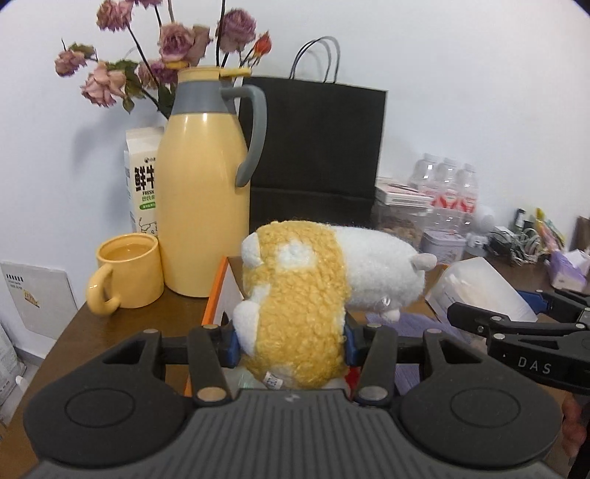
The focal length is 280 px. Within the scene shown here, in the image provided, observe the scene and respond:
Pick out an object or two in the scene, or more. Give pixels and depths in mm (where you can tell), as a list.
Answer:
- milk carton (142, 181): 382 mm
- container (479, 291)
- yellow thermos jug (203, 206): 328 mm
- yellow mug (129, 273): 311 mm
- orange-edged cardboard box (216, 291): 273 mm

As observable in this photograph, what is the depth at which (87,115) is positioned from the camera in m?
0.468

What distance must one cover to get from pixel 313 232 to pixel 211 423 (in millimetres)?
94

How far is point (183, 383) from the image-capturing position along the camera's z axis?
23.9cm

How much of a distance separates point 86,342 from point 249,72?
1.273 feet

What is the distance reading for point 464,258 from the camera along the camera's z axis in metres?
0.591

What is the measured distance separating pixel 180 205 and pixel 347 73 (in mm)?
437

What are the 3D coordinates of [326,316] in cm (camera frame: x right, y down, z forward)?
(1.3, 2.8, 10.6)

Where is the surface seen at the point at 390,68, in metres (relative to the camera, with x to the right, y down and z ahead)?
(0.212, -0.390, 0.487)

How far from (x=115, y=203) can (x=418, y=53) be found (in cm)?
80.2

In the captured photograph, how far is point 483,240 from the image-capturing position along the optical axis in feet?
2.050

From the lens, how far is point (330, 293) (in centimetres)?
11.3

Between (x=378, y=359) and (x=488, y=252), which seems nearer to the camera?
(x=378, y=359)

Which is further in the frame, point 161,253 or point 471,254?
point 471,254

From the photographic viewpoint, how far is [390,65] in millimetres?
483

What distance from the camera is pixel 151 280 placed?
343 millimetres

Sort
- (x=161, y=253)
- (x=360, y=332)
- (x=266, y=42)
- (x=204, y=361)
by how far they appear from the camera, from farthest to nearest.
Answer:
1. (x=161, y=253)
2. (x=266, y=42)
3. (x=360, y=332)
4. (x=204, y=361)

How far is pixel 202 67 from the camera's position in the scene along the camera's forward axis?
27.7 cm
